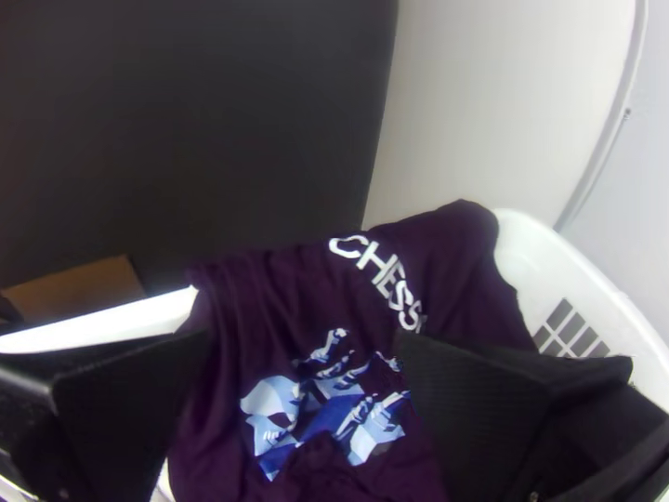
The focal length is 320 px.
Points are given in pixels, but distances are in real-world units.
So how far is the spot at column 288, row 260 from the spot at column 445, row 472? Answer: About 158 mm
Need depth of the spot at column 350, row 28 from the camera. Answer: About 615 mm
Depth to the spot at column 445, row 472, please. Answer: About 74 mm
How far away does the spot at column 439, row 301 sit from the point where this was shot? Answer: About 261 mm
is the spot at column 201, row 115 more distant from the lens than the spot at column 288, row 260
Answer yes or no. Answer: Yes
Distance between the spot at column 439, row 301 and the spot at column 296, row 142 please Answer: About 643 mm
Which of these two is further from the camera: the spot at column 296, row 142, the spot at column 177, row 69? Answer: The spot at column 296, row 142
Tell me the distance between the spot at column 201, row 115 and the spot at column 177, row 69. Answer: About 127 mm
